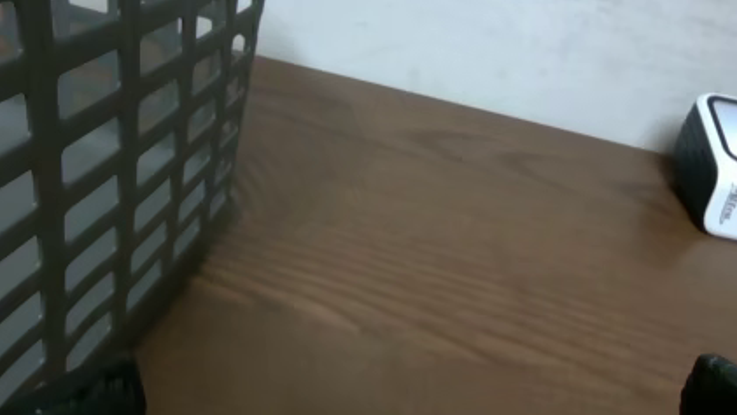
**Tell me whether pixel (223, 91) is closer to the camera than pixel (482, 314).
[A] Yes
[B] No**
A

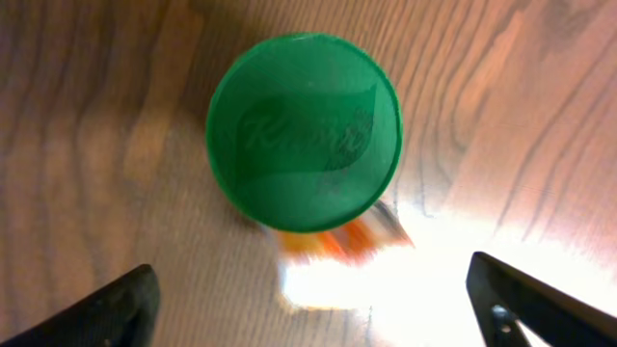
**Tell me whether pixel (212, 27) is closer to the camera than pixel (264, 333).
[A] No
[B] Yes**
B

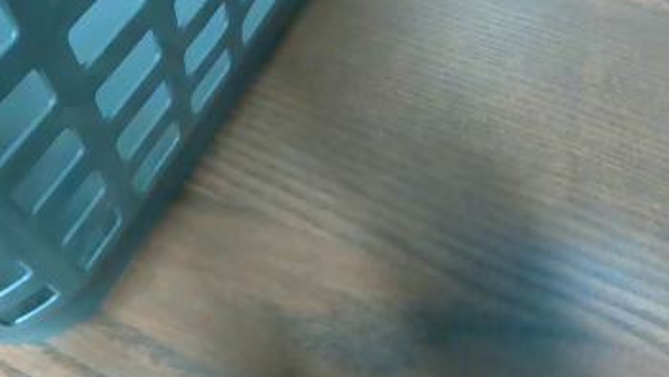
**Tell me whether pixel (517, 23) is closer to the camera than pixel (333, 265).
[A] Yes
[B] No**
B

